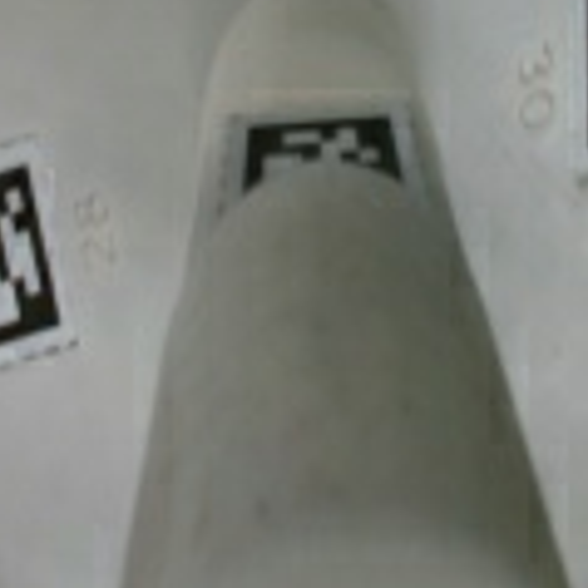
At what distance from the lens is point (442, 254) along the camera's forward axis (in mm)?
79

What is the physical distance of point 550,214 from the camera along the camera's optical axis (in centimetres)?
15.1

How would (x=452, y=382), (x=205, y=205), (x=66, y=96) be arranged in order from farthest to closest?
(x=66, y=96) > (x=205, y=205) > (x=452, y=382)

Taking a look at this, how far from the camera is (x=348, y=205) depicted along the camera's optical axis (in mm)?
79

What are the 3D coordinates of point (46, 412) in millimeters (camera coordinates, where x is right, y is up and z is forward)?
(-50, -14, 159)

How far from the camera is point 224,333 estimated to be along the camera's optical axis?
0.232ft

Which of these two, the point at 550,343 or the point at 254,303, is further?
the point at 550,343

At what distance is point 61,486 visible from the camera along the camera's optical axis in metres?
0.163

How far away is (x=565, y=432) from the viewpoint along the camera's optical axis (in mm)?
162

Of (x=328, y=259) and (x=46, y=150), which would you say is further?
(x=46, y=150)

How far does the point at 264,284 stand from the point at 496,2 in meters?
0.084

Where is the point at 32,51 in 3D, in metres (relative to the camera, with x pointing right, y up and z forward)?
(-0.047, 0.025, 0.141)

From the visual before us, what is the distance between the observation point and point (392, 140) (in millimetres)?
101

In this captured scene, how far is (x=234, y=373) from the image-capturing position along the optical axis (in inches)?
2.56

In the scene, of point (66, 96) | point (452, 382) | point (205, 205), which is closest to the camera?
point (452, 382)

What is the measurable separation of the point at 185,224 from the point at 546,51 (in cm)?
7.0

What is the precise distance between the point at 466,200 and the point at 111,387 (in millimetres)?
74

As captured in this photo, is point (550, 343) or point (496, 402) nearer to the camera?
point (496, 402)

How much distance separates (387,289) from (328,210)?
1.1 cm

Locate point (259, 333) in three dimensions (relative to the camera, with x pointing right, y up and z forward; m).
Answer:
(-0.003, -0.002, 0.067)

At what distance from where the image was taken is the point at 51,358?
0.511 ft

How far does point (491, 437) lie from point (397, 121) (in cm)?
4.8
